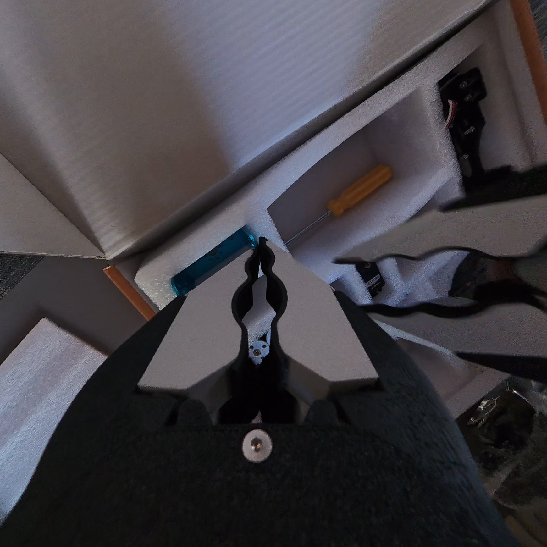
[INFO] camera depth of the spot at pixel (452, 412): 9.9 inches.
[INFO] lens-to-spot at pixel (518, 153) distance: 8.7 inches.
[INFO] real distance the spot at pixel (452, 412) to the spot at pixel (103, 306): 13.6 inches.
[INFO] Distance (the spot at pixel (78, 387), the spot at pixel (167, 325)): 9.2 inches.
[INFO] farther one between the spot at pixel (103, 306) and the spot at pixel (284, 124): The spot at pixel (103, 306).
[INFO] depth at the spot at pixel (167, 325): 3.2 inches.
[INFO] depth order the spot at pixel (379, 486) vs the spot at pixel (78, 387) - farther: The spot at pixel (78, 387).
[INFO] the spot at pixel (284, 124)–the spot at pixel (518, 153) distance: 8.2 inches.
